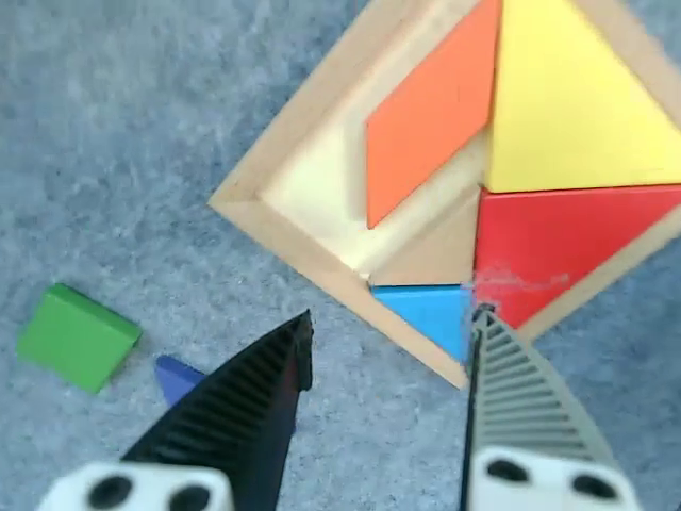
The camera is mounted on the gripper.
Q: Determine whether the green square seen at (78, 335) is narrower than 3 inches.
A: yes
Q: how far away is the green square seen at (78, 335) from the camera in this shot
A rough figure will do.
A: It's about 7 inches away.
